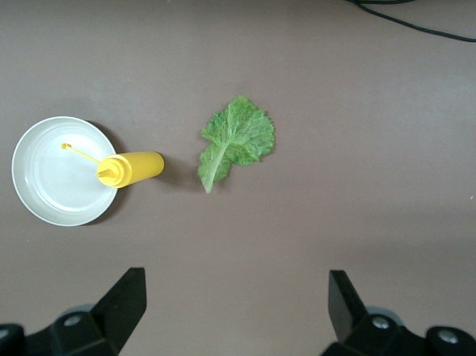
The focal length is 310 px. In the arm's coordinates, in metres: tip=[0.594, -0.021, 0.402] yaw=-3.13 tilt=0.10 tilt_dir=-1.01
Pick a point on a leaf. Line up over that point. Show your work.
Leaf: pixel (239, 131)
Spot straight below the gripper: (264, 189)
Error right in the image ≈ -0.042 m
Error up in the image ≈ 0.103 m
Image right, in the arm's axes = (cos(yaw), sin(yaw)) = (cos(-3.13), sin(-3.13)) = (-1.000, -0.012)
Image up, in the arm's axes = (-sin(yaw), cos(yaw)) = (0.012, -1.000)
Move = error right × image right + error up × image up = -0.042 × (-1.000, -0.012) + 0.103 × (0.012, -1.000) = (0.043, -0.102) m
Target = tip + move = (0.594, -0.021) + (0.043, -0.102) = (0.637, -0.123) m
Distance to move = √(0.043² + (-0.102)²) = 0.111 m
Lined up before moving (within 0.02 m)? 0.111 ≥ 0.02, so no
